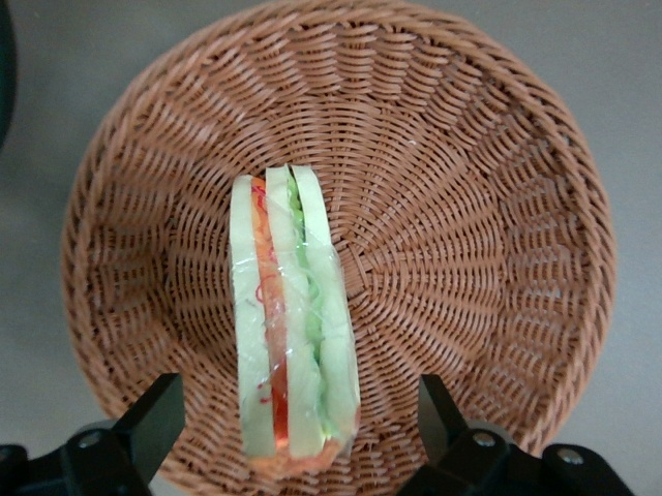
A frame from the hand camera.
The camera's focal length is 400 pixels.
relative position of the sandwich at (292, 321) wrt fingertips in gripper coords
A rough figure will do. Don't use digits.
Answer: One centimetre to the left, two centimetres up, one centimetre forward
